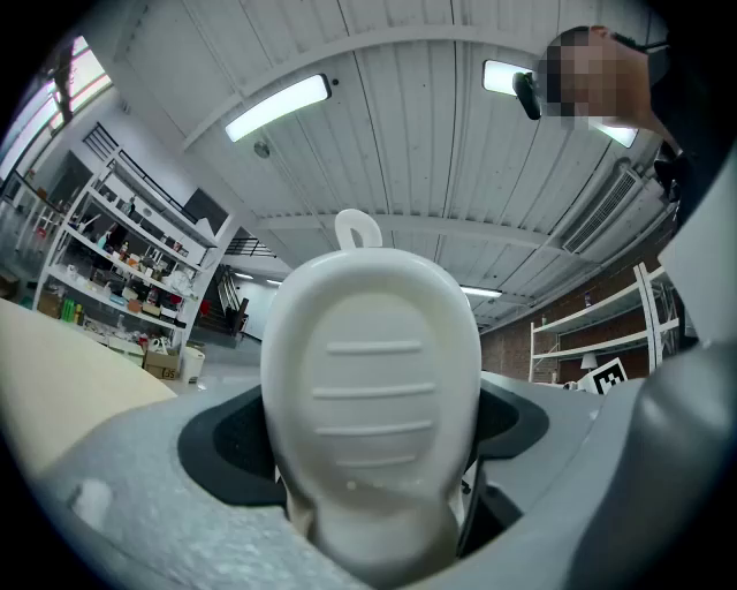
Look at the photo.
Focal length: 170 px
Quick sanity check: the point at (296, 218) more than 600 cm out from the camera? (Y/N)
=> N
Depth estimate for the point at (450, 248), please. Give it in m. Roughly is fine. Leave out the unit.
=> 2.51
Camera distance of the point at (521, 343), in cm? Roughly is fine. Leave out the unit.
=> 309
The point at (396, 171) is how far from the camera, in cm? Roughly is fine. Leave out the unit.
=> 160
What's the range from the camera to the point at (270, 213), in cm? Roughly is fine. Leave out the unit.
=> 266
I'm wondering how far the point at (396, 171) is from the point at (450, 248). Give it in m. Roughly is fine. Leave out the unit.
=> 1.46
